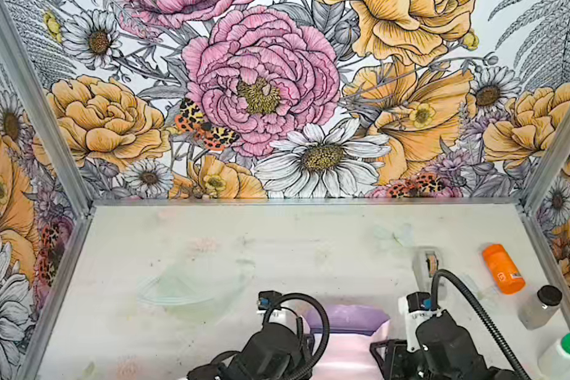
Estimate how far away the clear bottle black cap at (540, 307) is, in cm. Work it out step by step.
Edge pixels: (522, 326), (559, 288)
Actual span ≈ 10.8 cm
Span in pixels = √((559 − 522)² + (326 − 288)²) = 53 px
Focal length ≈ 470 px
Depth = focal length × actual span ÷ span in pixels = 470 × 10.8 ÷ 53 = 95.8 cm
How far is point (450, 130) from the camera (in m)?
1.122
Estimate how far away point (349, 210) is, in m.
1.257
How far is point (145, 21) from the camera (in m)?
0.933
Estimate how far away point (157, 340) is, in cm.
98.8
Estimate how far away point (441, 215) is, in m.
1.232
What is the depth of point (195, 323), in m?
1.011
